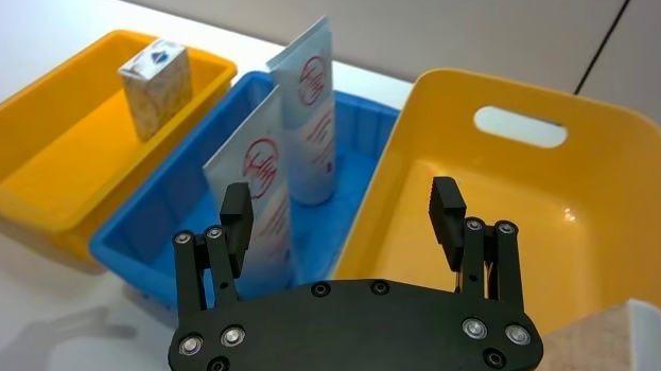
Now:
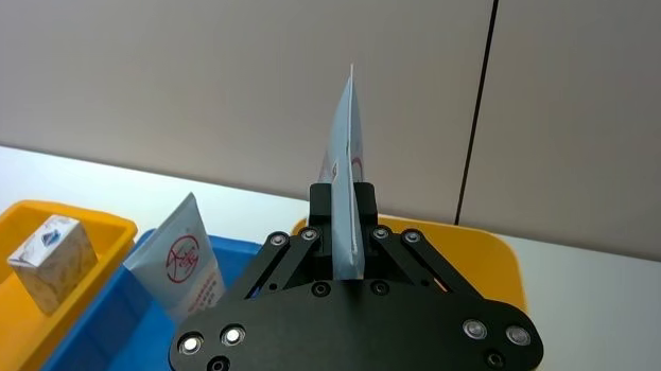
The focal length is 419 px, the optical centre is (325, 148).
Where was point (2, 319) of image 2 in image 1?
[101, 138]
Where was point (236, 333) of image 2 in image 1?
on the gripper
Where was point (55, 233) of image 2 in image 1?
[163, 54]
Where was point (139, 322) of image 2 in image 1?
hidden
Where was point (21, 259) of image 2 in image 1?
[133, 70]
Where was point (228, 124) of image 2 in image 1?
out of view
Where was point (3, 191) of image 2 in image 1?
[91, 30]
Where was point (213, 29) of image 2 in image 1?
out of view
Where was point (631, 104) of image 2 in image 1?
out of view
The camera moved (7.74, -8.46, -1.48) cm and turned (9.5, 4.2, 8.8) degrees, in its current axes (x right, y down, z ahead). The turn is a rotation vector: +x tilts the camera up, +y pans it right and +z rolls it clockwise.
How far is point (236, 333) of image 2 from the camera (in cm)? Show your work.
Match in image 1: it moves with the camera, so can't triangulate
Estimated depth: about 11.0 cm
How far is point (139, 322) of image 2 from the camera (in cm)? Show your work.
Match in image 1: hidden, so can't triangulate
Estimated depth: about 45.7 cm
